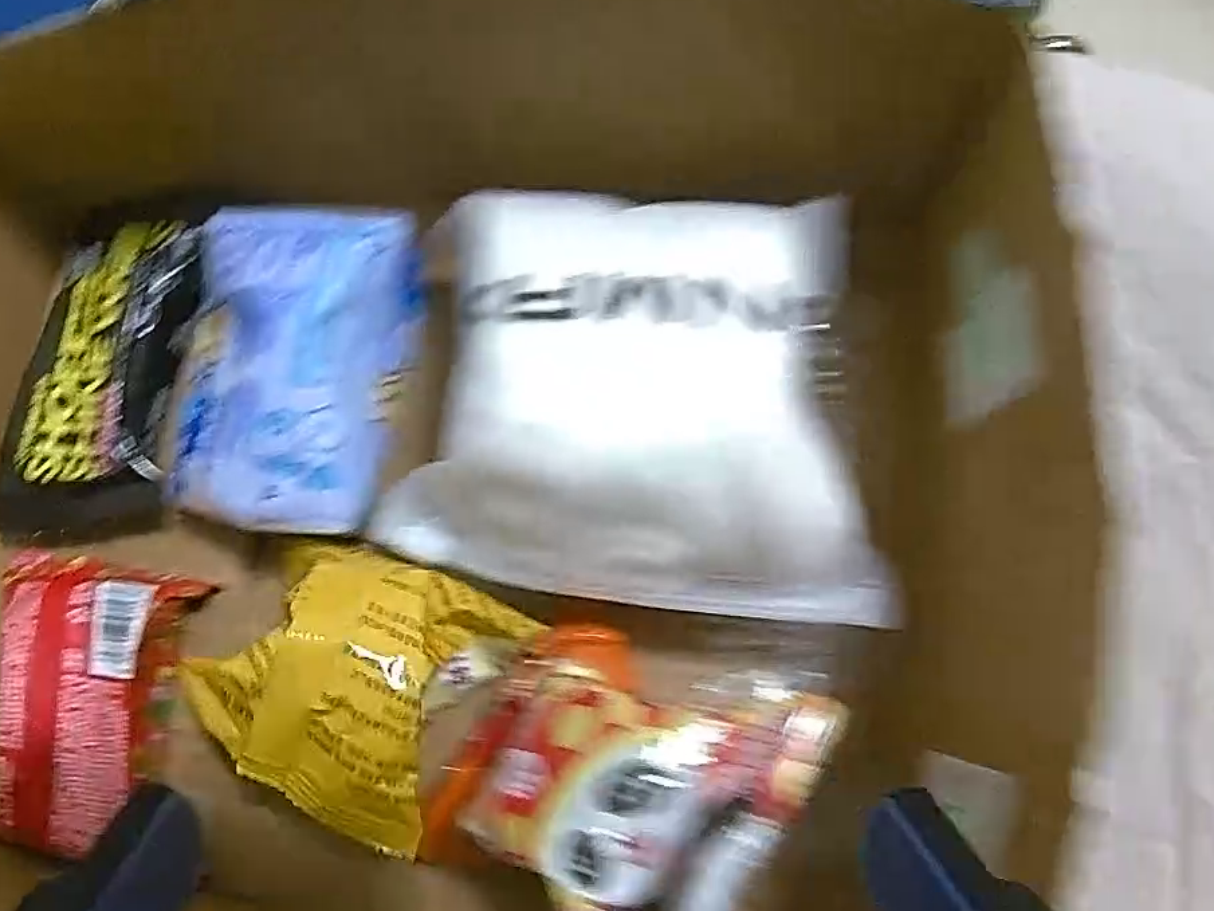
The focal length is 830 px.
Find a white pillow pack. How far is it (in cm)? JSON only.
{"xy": [636, 443], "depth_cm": 17.7}
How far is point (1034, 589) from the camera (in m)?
0.15
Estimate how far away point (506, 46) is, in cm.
18.1
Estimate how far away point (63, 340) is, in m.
0.25
